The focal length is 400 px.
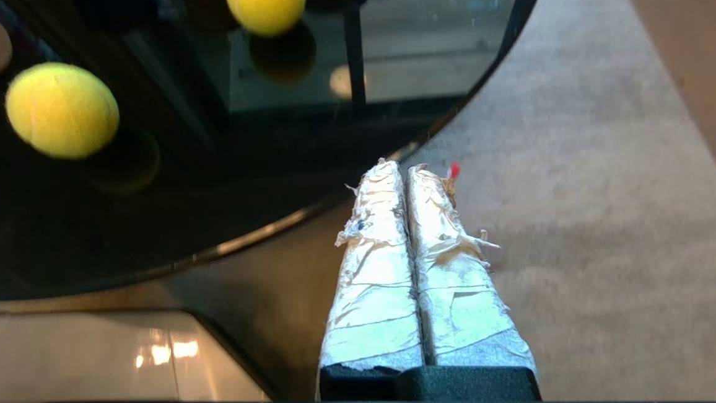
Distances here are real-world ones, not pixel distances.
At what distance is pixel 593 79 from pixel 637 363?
0.57m

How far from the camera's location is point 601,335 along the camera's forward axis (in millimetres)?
634

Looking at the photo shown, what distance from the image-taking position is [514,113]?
81.9cm

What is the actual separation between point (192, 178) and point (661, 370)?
2.409 ft

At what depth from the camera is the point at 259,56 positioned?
35.8 cm

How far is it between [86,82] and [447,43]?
0.29 m

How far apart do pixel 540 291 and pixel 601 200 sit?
221mm

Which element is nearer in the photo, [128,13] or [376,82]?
[376,82]

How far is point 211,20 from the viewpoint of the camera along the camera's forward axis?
381 mm

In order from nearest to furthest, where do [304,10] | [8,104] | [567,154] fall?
[8,104] → [304,10] → [567,154]

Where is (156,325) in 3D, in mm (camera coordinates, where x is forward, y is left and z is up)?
(443, 224, -138)

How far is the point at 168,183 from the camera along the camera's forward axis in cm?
30.8

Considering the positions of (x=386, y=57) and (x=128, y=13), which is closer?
(x=386, y=57)

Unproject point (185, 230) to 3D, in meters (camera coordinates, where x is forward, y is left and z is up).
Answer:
(0.289, 0.125, -0.021)

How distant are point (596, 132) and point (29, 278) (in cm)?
89.8

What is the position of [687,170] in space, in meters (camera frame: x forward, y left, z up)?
(0.746, -0.638, 0.061)

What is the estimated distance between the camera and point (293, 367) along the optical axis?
2.124 ft

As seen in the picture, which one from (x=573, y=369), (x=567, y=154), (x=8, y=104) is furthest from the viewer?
(x=567, y=154)

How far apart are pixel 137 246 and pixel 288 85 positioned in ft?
0.57

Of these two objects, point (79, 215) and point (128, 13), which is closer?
point (79, 215)

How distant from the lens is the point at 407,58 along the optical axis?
34.6 cm

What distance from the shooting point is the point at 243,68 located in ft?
1.16

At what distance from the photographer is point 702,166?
748mm
